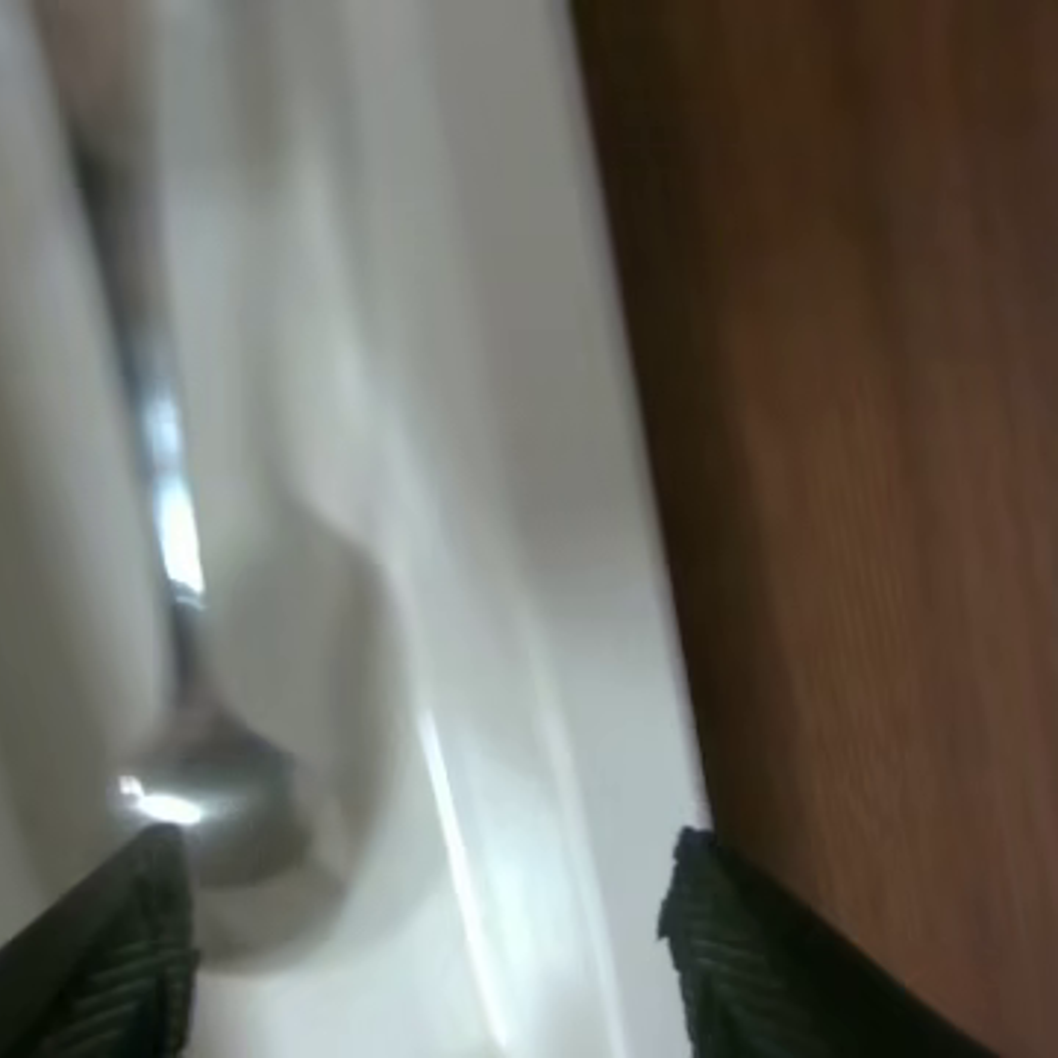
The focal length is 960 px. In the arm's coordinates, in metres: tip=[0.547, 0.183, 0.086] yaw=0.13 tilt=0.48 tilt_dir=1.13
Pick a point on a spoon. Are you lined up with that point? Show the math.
Spoon: at (216, 780)
Where the gripper would land: (304, 702)
Gap right in the image ≈ -0.016 m
Gap up in the image ≈ -0.013 m
Image right, in the arm's axes = (cos(yaw), sin(yaw)) = (cos(0.13), sin(0.13)) = (0.992, 0.130)
Image up, in the arm's axes = (-sin(yaw), cos(yaw)) = (-0.130, 0.992)
Move = gap right × image right + gap up × image up = -0.016 × (0.992, 0.130) + (-0.013) × (-0.130, 0.992) = (-0.014, -0.015) m
Goal = tip + move = (0.547, 0.183) + (-0.014, -0.015) = (0.533, 0.168) m
Length of the move = √((-0.014)² + (-0.015)²) = 0.021 m
Lined up (within 0.02 m)? 0.021 ≥ 0.02, so no
